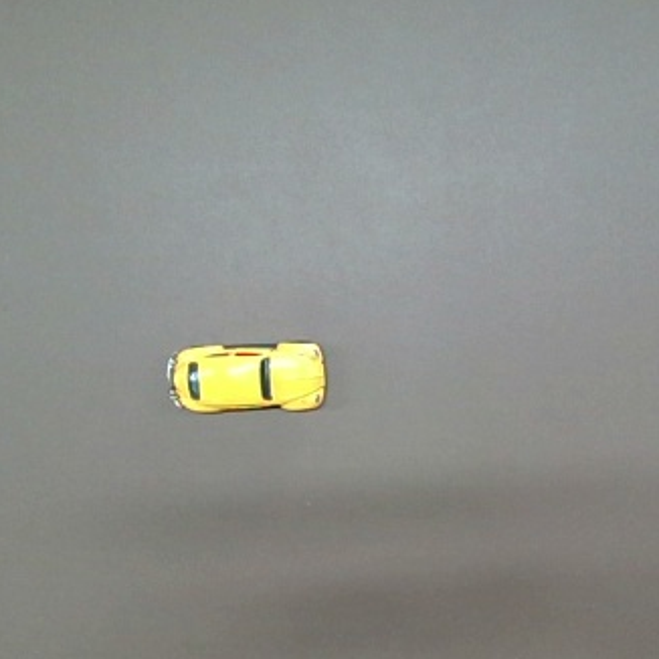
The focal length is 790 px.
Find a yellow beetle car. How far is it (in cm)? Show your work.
Pixel: (249, 374)
Opposite edges: (168, 377), (324, 377)
Size in the image = 324 − 168 = 156 px
Actual size ≈ 10.9 cm
Depth = focal length × actual size / size in the image = 790 × 10.9 / 156 = 55.2 cm
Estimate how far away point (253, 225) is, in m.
0.550
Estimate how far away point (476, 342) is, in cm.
56.7
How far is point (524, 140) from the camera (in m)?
0.542
